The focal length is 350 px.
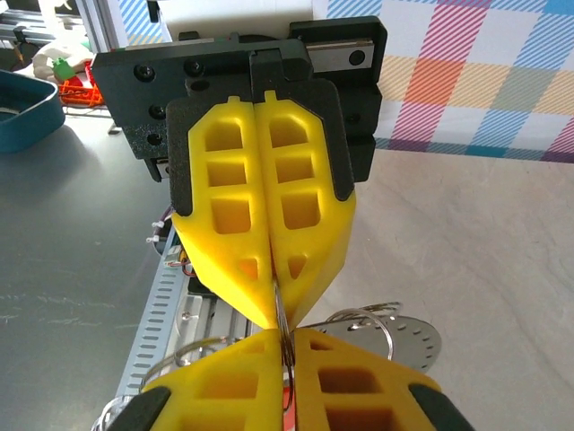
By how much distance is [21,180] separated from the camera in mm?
574

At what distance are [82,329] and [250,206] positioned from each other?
16.54 inches

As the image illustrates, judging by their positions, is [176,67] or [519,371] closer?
[176,67]

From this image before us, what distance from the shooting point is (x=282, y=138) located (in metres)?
0.11

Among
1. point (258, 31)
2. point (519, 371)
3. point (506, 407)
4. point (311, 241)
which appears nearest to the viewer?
point (311, 241)

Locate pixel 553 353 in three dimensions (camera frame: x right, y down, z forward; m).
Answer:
(0.338, 0.170, 0.436)

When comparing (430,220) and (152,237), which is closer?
(152,237)

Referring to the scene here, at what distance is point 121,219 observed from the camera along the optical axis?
0.54 meters

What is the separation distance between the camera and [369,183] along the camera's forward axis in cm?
63.3

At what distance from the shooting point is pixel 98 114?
71.6cm

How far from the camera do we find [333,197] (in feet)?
0.31

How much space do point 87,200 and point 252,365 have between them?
574mm

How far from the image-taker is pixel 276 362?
0.07 meters

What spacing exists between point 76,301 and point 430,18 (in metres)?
0.68

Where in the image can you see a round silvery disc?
(408,339)

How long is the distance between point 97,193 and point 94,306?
0.687 ft

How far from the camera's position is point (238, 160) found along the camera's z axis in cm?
9.8

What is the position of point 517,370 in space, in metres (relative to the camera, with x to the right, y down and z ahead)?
(0.281, 0.184, 0.419)
